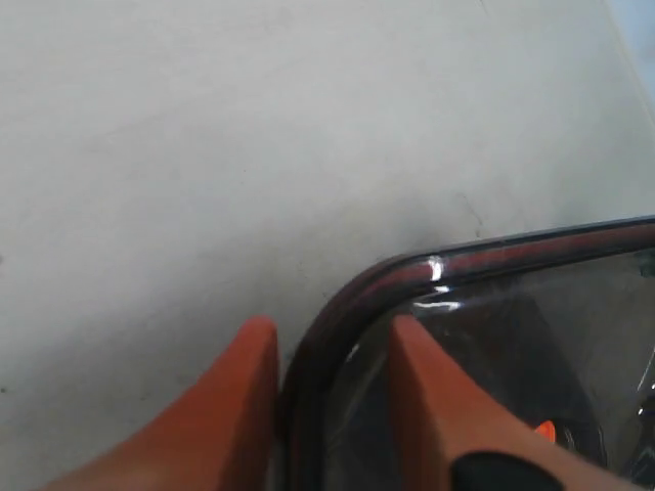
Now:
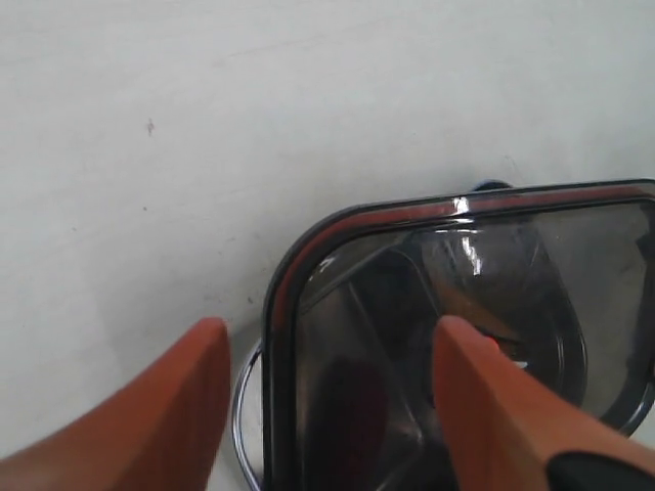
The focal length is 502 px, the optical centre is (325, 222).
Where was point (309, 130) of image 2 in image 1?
[238, 213]
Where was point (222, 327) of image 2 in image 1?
on the gripper
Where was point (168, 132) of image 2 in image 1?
[33, 261]
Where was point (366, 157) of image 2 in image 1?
[314, 231]
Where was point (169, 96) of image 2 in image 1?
[29, 208]
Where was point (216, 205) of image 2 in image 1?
[122, 351]
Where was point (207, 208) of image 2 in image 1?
[108, 359]
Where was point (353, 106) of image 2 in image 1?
[288, 172]
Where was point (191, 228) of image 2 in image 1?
[88, 398]
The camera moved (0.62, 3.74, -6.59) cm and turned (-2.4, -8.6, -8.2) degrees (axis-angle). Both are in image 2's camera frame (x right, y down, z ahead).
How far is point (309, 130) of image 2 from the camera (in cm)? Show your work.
Match in image 1: (238, 213)
Lens distortion: small
Without the rotation = (238, 213) rotated by (2.4, 8.6, 8.2) degrees = (317, 185)
Shift in y = 185 - 130 = 55 px
Pixels from centre = 185 - 222 = -37 px
Depth = (focal length · move down - pixels from centre · move ahead) / shift = (502 · 3.74 - (-37) · (-6.59)) / 55 = (1877.48 - 243.83) / 55 = 1633.65 / 55 = 29.7 cm
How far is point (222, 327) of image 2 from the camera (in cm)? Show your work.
Match in image 1: it moves with the camera, so can't triangulate
Estimated depth ≈ 11.0 cm
